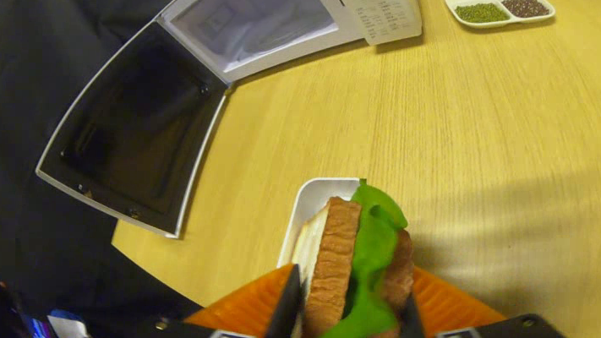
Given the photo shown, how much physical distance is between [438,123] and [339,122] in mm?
120

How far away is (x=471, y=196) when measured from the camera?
19.1 centimetres

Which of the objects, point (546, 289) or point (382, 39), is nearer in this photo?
point (546, 289)

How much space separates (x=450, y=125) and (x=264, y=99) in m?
0.305

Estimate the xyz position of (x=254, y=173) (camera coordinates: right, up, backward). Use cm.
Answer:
(-6.2, -0.7, -36.1)

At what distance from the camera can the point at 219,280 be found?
30.9 cm

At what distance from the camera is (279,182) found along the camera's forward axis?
1.072 ft

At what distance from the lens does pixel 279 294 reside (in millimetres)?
110

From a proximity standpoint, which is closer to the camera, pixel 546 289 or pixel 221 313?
pixel 221 313

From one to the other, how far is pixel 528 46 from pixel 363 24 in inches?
8.58

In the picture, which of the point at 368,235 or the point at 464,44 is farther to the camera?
the point at 464,44

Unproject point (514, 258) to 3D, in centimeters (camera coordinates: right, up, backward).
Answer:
(15.7, -8.1, -14.7)

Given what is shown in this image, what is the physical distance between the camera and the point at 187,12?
1.164ft

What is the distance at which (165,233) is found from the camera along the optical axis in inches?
14.66

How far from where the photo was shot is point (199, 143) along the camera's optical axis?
45.5 centimetres

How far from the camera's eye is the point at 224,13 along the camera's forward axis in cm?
36.8

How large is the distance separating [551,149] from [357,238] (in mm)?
201
